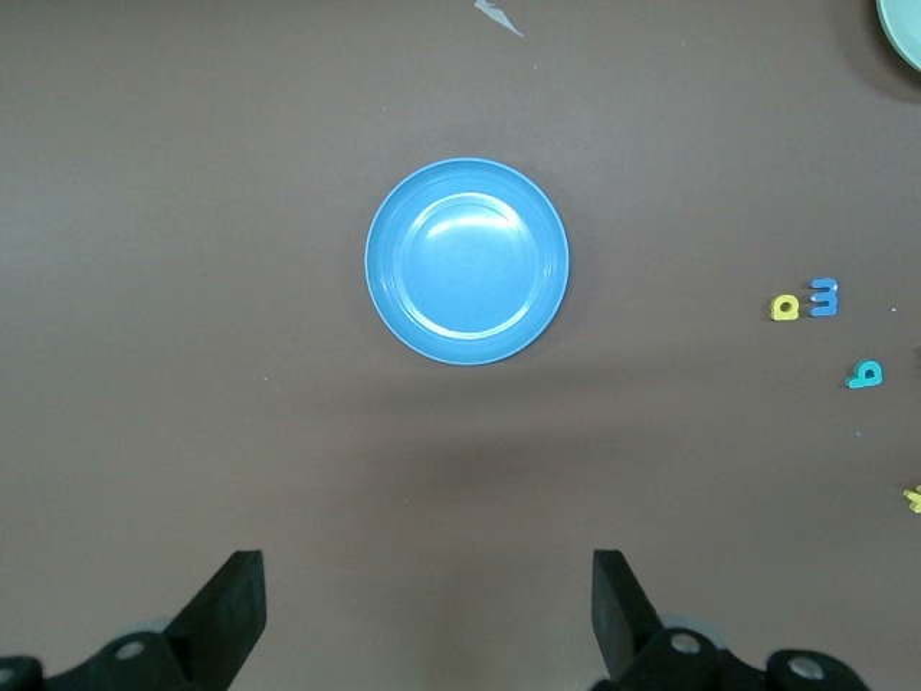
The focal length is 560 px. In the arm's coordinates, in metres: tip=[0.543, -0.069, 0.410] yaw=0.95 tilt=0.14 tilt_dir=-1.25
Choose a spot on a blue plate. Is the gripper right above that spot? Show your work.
Blue plate: pixel (469, 262)
Where the gripper would land: (488, 332)
Gap right in the picture ≈ -0.019 m
Gap up in the picture ≈ 0.069 m
Picture right, in the arm's axes = (cos(yaw), sin(yaw)) = (cos(0.95), sin(0.95)) = (0.582, 0.813)
Picture up, in the arm's axes = (-sin(yaw), cos(yaw)) = (-0.813, 0.582)
Move = gap right · picture right + gap up · picture up = -0.019 · (0.582, 0.813) + 0.069 · (-0.813, 0.582) = (-0.067, 0.025) m
Goal = tip + move = (0.543, -0.069) + (-0.067, 0.025) = (0.476, -0.044) m
Distance to move = √((-0.067)² + 0.025²) = 0.072 m
Lined up (within 0.02 m)? 0.072 ≥ 0.02, so no
